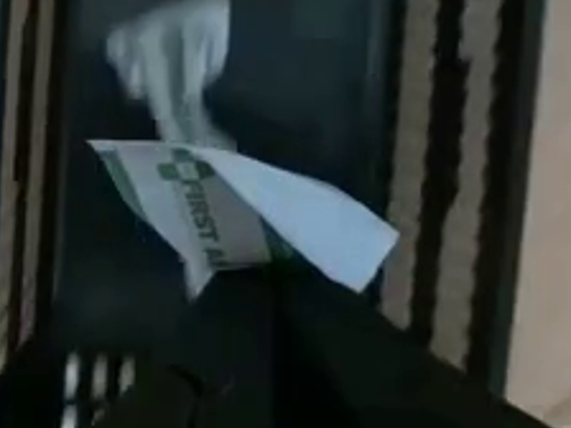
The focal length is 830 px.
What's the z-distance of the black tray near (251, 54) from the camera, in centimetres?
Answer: 20.7 cm
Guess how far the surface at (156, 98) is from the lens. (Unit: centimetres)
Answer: 19.8 cm
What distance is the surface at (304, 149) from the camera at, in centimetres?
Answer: 21.4 cm
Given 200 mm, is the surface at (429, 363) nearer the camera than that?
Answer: Yes
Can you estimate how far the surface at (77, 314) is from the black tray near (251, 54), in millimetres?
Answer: 79 mm
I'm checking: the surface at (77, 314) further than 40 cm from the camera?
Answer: No
